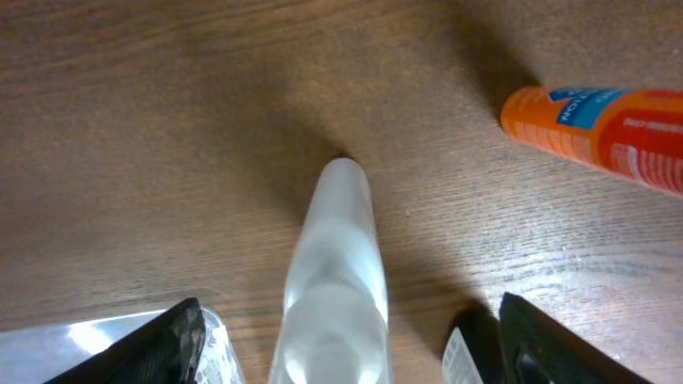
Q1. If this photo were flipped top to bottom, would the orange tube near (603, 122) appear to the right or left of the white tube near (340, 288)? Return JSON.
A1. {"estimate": "right"}

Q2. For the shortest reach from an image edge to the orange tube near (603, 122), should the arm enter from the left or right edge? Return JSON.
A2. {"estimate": "right"}

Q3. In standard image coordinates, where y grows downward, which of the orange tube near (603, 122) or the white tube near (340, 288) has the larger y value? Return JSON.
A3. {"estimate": "the white tube"}

